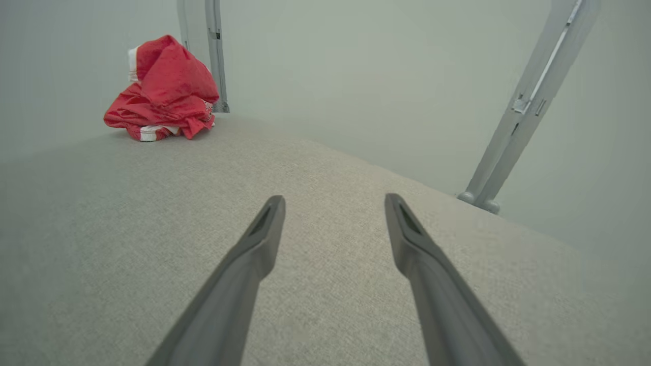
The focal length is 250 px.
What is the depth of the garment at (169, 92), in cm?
41.7
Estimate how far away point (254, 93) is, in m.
0.97
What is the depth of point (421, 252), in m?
0.08
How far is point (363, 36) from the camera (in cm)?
67.0
